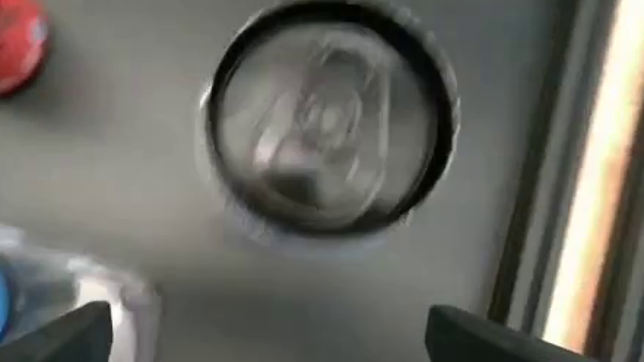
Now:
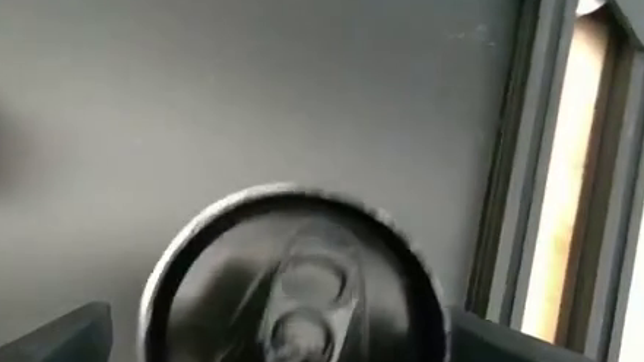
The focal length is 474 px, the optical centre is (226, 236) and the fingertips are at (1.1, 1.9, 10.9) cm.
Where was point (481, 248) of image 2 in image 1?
[529, 167]
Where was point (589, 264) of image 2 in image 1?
[640, 188]
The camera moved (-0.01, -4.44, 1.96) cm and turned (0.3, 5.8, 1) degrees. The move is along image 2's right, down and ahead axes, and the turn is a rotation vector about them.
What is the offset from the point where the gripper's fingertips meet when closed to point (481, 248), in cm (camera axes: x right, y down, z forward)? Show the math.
In image 1: (529, 167)
Lens distortion: small
Corrected for the turn = (529, 167) rotated by (-0.3, -5.8, -1) degrees = (464, 169)
Shift in y = 169 - 248 = -79 px
Pixels from centre = 169 - 236 = -67 px
Depth = (focal length · move down - pixels from centre · move ahead) / shift = (474 · (-4.44) - (-67) · 1.96) / (-79) = (-2104.56 - (-131.32)) / (-79) = -1973.24 / (-79) = 25.0 cm
Right of the camera = (x - centre x) · depth / focal length = (481 - 226) · 25.0 / 474 = 13.4 cm
Down from the camera = (y - centre y) · depth / focal length = (248 - 236) · 25.0 / 474 = 0.6 cm
From the fingertips = (right, down, depth) - fingertips = (13.4, 0.6, 25.0) - (1.1, 1.9, 10.9) = (12.3, -1.3, 14.1) cm
Is that point where the fingertips would close? no
